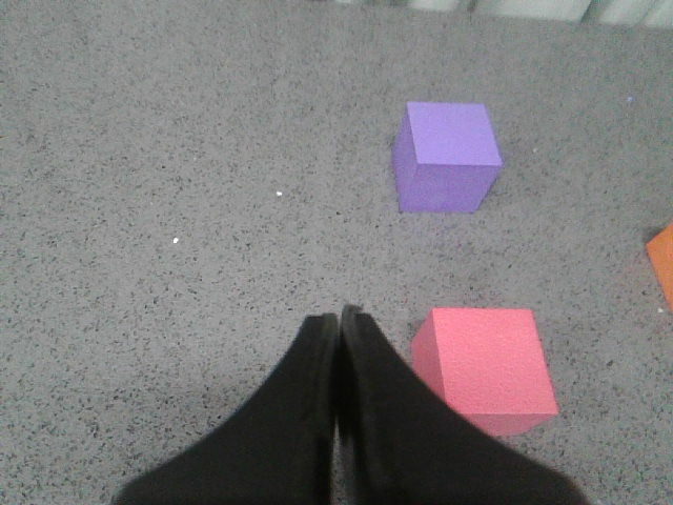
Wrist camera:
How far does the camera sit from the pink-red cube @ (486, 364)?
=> Approx. 28.1 centimetres.
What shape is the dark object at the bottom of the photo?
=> It is wide at the bottom and narrows towards the top.
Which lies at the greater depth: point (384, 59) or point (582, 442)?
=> Point (384, 59).
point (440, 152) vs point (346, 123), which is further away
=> Point (346, 123).
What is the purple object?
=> It is a plain purple cube.
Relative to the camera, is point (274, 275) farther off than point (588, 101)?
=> Nope.
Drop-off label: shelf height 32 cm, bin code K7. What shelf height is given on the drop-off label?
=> The shelf height is 32 cm.
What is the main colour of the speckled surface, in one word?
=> Grey
